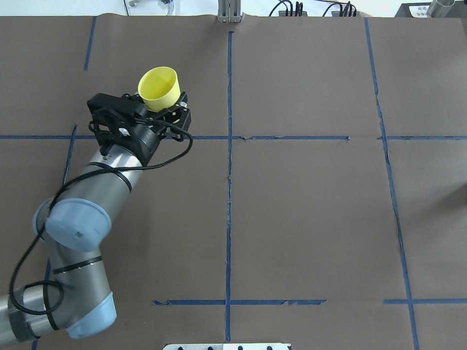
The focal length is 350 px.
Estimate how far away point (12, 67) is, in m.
0.970
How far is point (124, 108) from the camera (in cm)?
49.5
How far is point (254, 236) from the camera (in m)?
0.810
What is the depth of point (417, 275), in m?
0.783
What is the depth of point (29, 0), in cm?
119.7
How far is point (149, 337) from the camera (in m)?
0.732
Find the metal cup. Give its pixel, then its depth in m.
(438, 9), 1.074 m
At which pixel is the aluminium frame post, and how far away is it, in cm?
(229, 11), 99.0 cm
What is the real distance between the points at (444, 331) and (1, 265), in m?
0.976
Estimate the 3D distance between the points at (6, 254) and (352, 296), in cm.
77.9
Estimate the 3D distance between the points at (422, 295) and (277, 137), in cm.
49.0
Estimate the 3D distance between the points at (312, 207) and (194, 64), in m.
0.512
